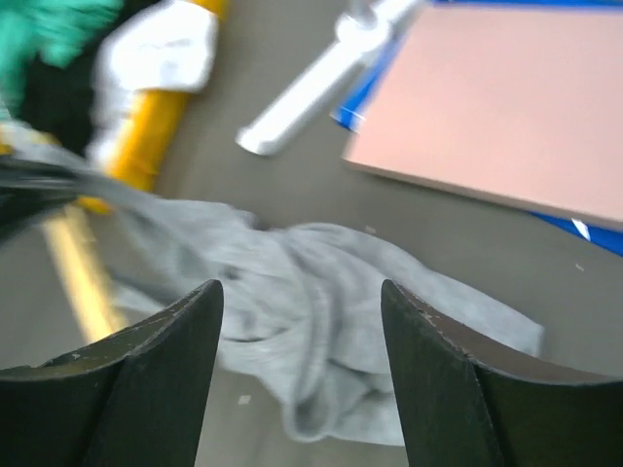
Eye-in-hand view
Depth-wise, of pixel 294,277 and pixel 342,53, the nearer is pixel 294,277.
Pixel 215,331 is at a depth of five inches.
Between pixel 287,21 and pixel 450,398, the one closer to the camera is pixel 450,398.
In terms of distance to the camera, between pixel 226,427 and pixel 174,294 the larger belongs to pixel 174,294.
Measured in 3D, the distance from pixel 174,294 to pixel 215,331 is eleven inches.
